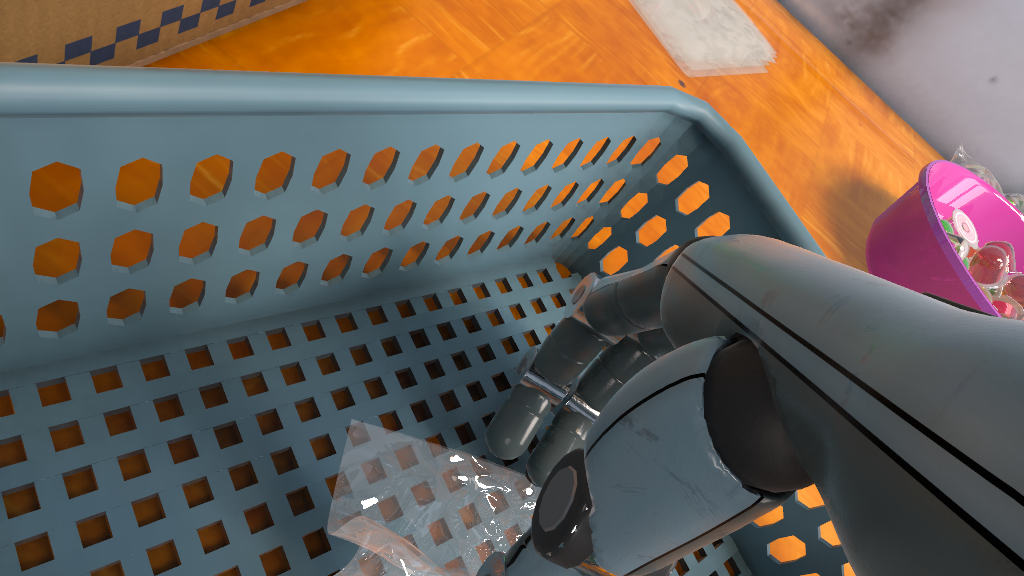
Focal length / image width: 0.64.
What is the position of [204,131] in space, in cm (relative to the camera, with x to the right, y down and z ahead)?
(-7.0, -3.6, 15.1)

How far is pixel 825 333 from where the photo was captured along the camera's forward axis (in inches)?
3.52

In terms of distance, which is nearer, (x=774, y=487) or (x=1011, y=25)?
(x=774, y=487)

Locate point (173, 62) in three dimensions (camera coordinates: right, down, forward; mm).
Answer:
(-137, -91, 269)

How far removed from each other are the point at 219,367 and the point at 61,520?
0.06 m

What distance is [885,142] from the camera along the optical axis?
0.69m

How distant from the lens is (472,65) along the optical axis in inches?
14.82

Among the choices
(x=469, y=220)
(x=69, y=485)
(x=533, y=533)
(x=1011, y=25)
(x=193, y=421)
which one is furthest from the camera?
(x=1011, y=25)

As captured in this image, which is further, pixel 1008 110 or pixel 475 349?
pixel 1008 110

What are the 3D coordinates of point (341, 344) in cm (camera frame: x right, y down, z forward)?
(-6.1, 2.0, 23.8)

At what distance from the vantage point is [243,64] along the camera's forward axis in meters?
0.29

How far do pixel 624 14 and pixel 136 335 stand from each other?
17.28 inches

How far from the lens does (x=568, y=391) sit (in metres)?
0.23

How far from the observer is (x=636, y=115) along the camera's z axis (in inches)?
9.93

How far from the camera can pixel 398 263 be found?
0.811ft

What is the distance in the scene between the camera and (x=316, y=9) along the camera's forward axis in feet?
1.09

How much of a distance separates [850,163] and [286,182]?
1.855 feet

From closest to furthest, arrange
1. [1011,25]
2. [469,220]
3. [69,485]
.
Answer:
[69,485] → [469,220] → [1011,25]

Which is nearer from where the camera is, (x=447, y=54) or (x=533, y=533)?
(x=533, y=533)

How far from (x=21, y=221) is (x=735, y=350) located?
0.15 metres

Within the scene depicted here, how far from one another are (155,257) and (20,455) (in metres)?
0.06

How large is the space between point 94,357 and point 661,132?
0.22m

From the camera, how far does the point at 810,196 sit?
52.1 centimetres
